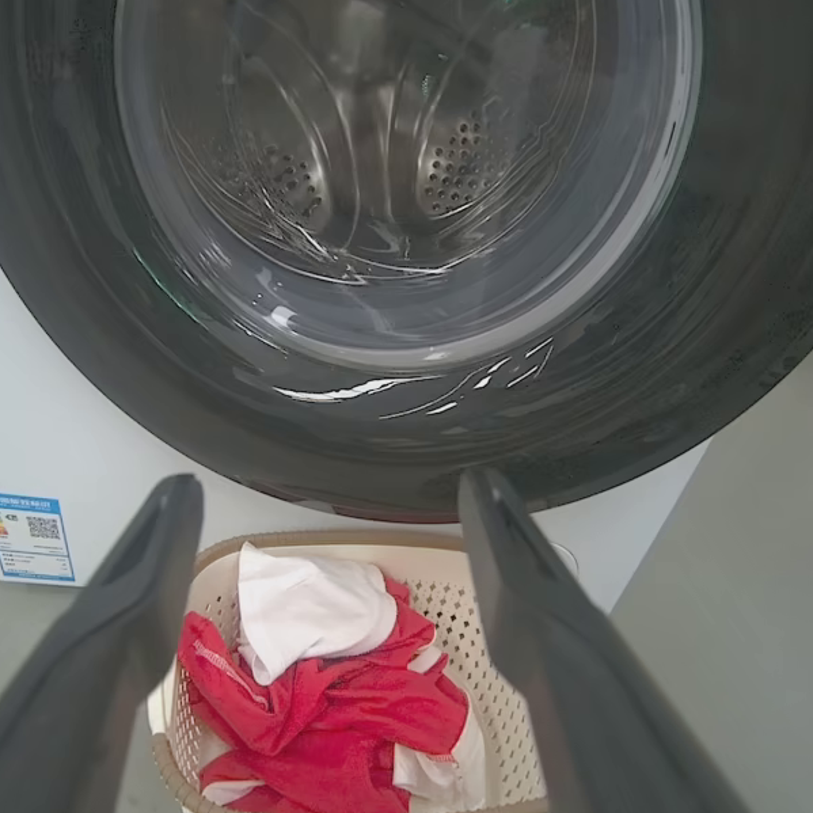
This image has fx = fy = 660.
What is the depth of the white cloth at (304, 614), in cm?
51.9
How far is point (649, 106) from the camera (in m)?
0.396
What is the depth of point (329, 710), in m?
0.509
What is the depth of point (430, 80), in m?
0.412
